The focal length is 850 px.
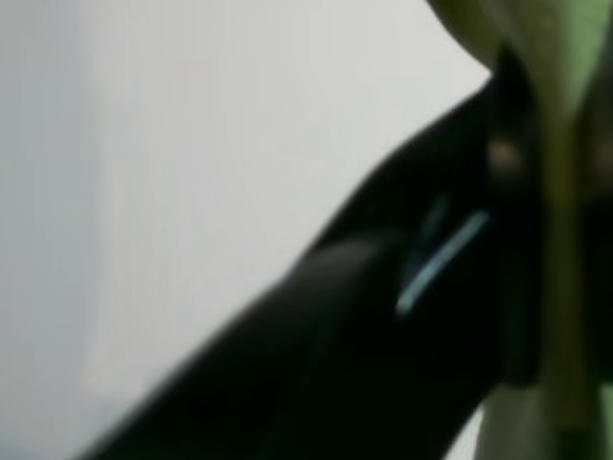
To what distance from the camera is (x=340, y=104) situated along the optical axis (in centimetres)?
57.5

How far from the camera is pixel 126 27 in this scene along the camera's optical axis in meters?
0.588

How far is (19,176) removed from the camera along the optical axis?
24.94 inches

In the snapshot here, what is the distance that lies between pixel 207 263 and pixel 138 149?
0.087 metres

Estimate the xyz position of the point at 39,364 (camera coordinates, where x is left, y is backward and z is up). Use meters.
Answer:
(0.168, -0.672, -0.087)

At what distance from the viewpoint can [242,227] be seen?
61.2 centimetres

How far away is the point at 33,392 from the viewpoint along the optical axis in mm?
680

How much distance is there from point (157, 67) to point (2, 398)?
257 millimetres

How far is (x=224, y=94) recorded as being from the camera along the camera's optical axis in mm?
587

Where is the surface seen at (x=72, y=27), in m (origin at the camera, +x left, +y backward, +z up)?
(0.140, -0.595, 0.130)

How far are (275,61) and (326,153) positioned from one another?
0.068 m

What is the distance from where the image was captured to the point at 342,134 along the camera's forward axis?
0.582 metres

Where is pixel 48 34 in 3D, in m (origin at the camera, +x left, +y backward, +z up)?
(0.154, -0.600, 0.125)

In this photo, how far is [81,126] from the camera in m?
0.613

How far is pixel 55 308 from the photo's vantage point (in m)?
0.658
